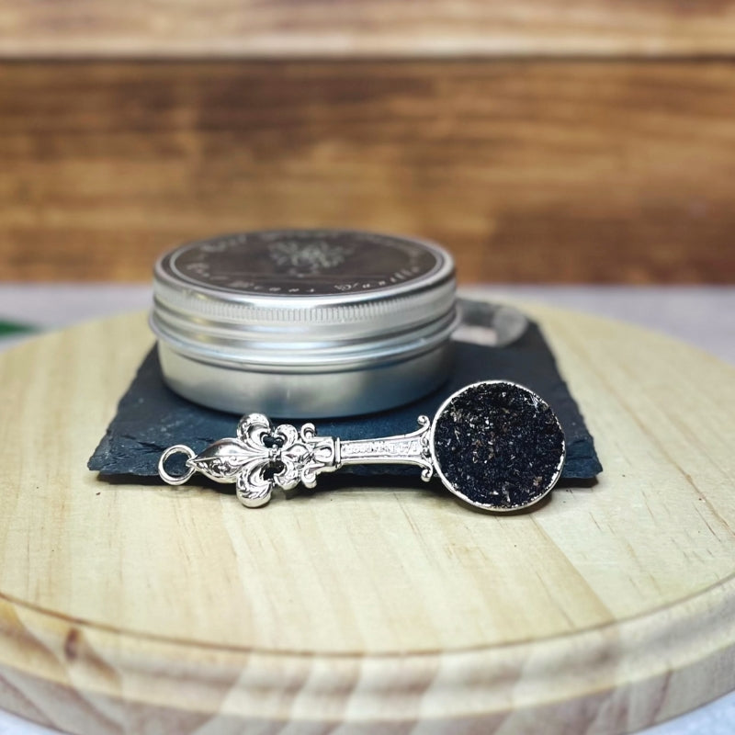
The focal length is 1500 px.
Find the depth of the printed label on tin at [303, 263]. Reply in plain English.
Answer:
The z-distance from the camera to the printed label on tin at [303, 263] is 34.1 cm.
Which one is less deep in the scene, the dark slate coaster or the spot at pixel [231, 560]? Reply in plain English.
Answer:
Of the dark slate coaster and the spot at pixel [231, 560], the one in front from the camera's view is the spot at pixel [231, 560].
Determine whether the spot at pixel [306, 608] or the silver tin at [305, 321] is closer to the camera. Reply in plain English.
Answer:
The nearer to the camera, of the spot at pixel [306, 608] and the silver tin at [305, 321], is the spot at pixel [306, 608].
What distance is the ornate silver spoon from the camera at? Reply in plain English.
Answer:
The distance from the camera to the ornate silver spoon comes out to 29.7 cm.
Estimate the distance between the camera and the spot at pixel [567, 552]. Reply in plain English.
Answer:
The camera sees the spot at pixel [567, 552] at a depth of 28.2 cm.
